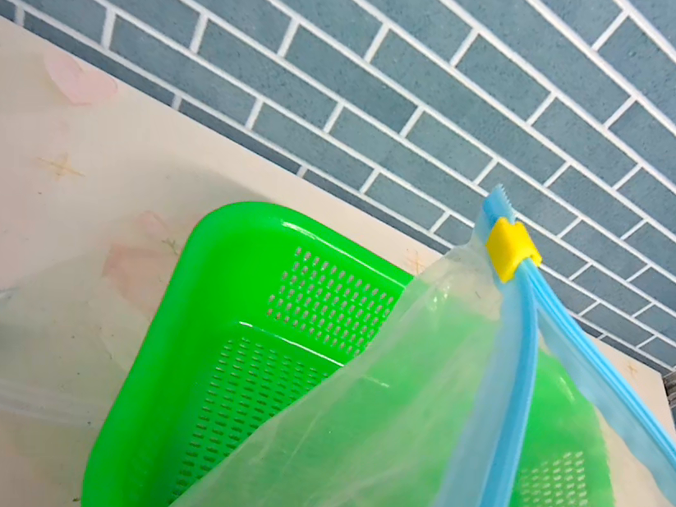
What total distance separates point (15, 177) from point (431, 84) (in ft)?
1.08

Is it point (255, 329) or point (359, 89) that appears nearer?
point (255, 329)

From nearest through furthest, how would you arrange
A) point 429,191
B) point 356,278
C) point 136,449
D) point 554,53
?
point 136,449, point 356,278, point 554,53, point 429,191

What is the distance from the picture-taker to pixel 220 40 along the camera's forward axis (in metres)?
0.54

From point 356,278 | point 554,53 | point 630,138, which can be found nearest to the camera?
point 356,278

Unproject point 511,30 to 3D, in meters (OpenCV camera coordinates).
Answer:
(0.149, -0.172, 0.479)

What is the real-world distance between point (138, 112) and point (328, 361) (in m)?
0.26

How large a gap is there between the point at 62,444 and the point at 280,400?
0.462ft

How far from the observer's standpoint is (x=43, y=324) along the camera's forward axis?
40.0 centimetres

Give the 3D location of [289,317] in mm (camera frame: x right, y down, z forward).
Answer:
(-35, 51, 455)

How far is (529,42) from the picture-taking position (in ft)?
1.58

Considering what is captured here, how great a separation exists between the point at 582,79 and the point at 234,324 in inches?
14.23

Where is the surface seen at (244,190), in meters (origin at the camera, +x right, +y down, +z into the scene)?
(-0.081, -0.049, 0.560)

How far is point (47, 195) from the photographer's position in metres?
0.46

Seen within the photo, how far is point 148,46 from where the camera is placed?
1.798ft

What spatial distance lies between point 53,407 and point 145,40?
30.7cm

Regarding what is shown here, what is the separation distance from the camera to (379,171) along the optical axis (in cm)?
60.0

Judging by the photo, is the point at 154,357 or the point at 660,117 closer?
the point at 154,357

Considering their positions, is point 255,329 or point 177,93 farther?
point 177,93

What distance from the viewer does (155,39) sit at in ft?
1.78

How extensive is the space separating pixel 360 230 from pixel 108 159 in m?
0.23

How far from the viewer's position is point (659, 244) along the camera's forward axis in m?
0.61

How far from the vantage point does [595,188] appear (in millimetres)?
569
